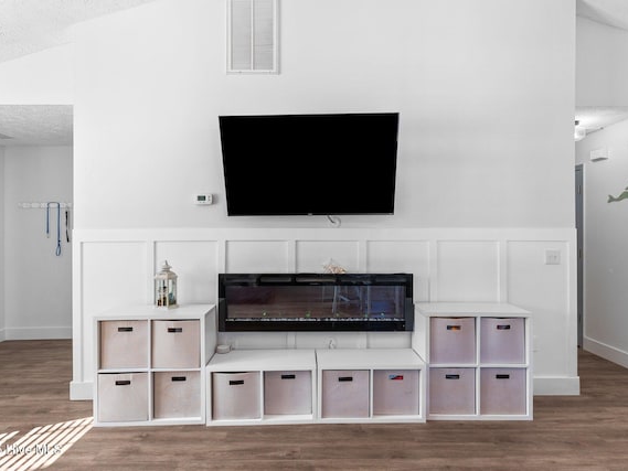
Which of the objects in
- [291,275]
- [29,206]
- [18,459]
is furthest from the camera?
[29,206]

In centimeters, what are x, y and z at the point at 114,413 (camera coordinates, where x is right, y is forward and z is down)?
(-132, 303, 118)

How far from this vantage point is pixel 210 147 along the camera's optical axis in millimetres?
3521

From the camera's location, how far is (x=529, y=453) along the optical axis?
8.65 ft

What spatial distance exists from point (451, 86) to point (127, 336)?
2983 mm

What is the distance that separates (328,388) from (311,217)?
1.27 metres

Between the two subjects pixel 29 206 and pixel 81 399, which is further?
pixel 29 206

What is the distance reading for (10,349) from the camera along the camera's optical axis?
4.94m

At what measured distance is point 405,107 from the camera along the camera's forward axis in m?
3.53

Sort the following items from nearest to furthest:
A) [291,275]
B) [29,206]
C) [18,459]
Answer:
[18,459]
[291,275]
[29,206]

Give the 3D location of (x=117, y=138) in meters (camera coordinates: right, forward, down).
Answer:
(-1.50, 3.52, -0.74)

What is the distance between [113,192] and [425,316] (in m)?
2.50

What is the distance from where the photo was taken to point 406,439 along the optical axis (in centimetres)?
282

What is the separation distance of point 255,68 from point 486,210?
2.08 meters

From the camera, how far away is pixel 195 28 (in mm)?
3527

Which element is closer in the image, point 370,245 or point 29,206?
point 370,245

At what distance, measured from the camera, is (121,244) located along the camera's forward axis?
3.52 metres

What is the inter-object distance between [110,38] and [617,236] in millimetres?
4807

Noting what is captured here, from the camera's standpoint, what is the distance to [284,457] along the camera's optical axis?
2.60m

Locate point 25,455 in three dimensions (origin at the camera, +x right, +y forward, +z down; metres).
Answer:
(-1.66, 2.64, 1.26)

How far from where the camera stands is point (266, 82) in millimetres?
3528

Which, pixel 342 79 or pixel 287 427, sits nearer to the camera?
pixel 287 427

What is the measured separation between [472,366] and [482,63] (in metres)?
2.28
